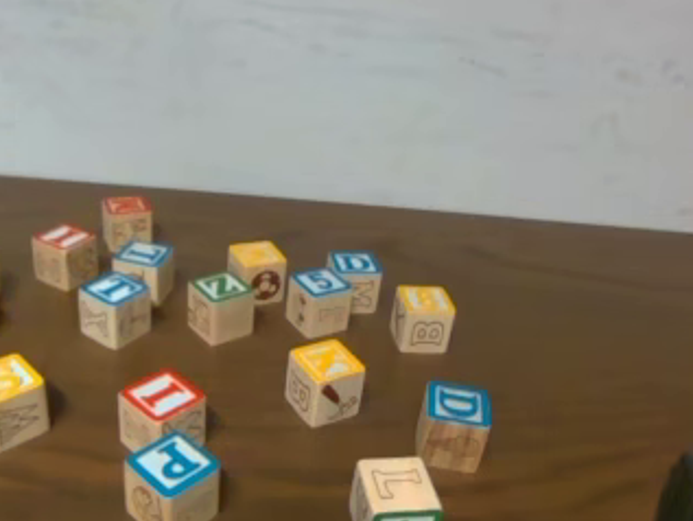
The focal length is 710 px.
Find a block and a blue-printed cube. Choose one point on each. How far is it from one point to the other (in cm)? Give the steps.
Block: pixel (171, 467), depth ≈ 29.2 cm
Blue-printed cube: pixel (457, 408), depth ≈ 34.5 cm
Gap in the image plane ≈ 13.1 cm
Depth gap = 34.5 - 29.2 = 5.3 cm
Straight-line distance = √(gap in the image plane² + depth gap²) = √(13.1² + 5.3²) = 14.1 cm
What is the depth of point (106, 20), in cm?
54.8
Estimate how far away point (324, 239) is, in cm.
56.2
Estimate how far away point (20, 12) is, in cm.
54.3
